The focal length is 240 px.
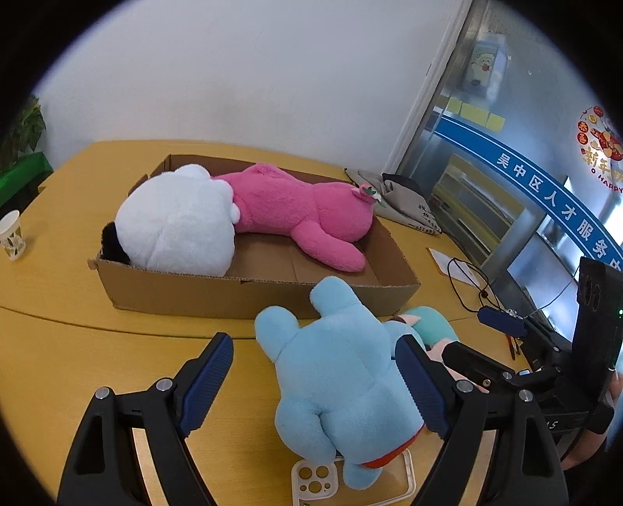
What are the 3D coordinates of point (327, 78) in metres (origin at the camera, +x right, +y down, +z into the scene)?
(0.052, -0.695, 0.670)

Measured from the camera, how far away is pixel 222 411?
0.662ft

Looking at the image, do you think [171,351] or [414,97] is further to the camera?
[414,97]

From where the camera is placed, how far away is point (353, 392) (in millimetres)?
181

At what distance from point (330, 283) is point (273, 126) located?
0.764 metres

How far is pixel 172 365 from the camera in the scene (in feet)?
0.703

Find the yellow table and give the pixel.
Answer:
[70,343]

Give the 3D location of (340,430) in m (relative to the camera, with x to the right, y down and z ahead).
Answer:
(0.024, 0.139, 0.171)

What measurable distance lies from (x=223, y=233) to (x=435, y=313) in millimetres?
284

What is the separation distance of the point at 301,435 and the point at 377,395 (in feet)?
0.240

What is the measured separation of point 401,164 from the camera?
1.006 meters

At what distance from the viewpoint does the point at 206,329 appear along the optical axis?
0.863 feet

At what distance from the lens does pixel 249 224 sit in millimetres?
371

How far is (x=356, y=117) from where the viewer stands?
0.809m

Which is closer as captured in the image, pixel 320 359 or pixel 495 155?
pixel 320 359

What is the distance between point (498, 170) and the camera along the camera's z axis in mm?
607

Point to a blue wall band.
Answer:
(553, 202)

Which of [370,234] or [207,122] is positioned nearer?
[370,234]

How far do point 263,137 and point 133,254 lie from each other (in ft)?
2.476
